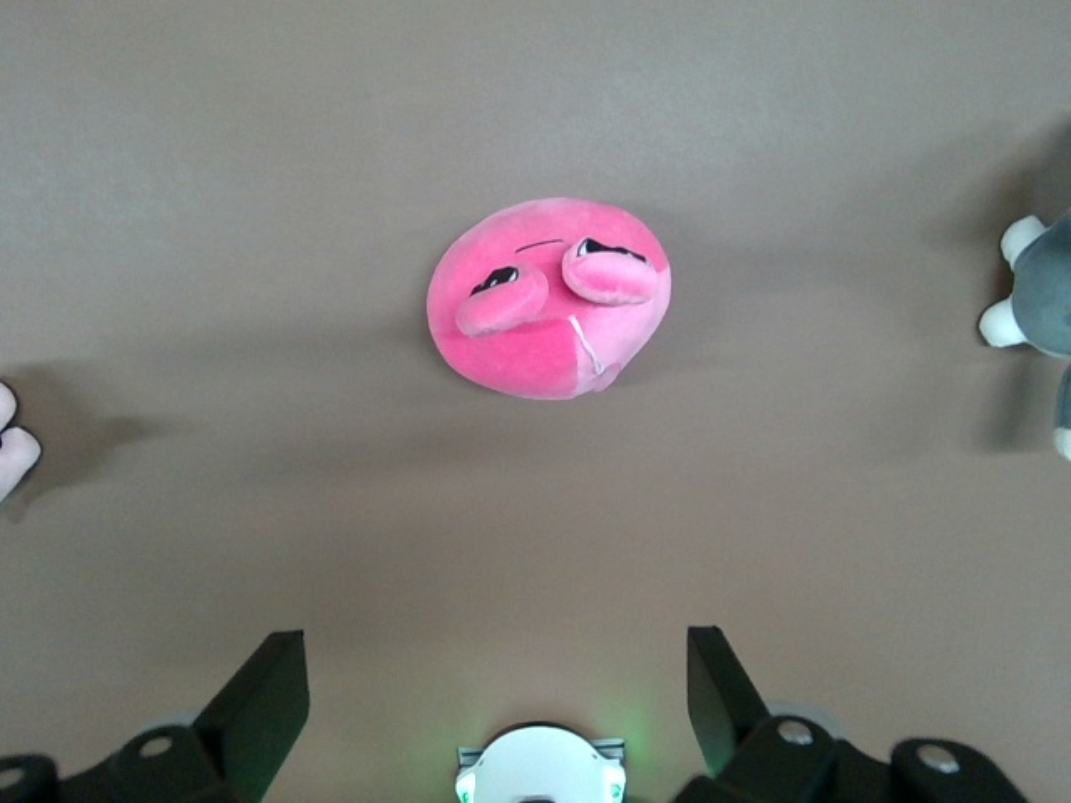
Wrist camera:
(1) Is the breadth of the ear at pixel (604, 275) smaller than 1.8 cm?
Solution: nope
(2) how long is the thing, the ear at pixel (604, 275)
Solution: approx. 5.8 cm
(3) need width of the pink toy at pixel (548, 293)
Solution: approx. 18.2 cm
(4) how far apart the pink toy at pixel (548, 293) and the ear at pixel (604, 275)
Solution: approx. 5.2 cm
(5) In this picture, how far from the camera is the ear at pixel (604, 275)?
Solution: approx. 38.7 cm
